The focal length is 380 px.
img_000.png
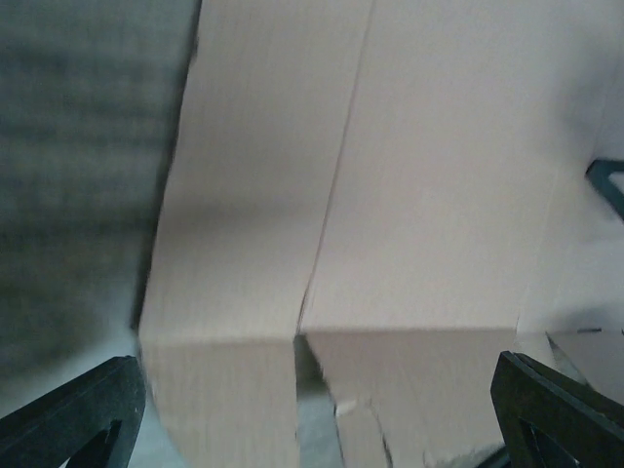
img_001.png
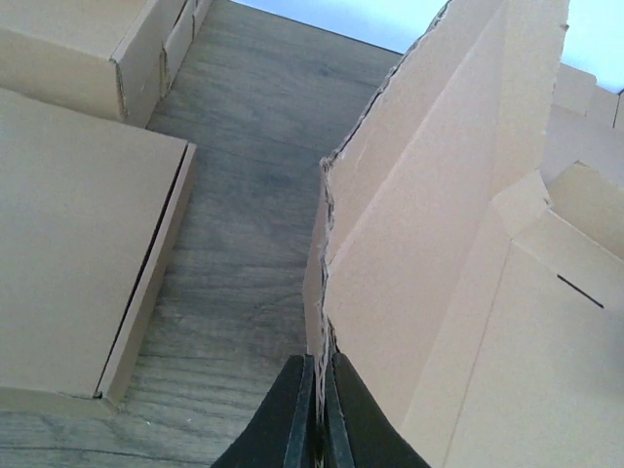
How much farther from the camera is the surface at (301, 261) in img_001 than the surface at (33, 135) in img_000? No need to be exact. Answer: 242mm
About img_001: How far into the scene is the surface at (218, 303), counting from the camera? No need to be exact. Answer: 293mm
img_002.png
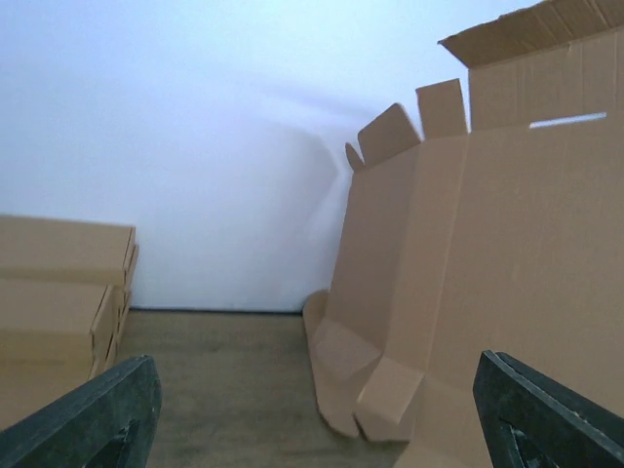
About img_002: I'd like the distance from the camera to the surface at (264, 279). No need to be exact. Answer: 795mm
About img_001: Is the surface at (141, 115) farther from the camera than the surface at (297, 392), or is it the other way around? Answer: the surface at (141, 115)
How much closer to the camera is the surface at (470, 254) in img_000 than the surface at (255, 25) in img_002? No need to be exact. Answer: 333mm
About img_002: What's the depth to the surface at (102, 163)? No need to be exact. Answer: 589mm
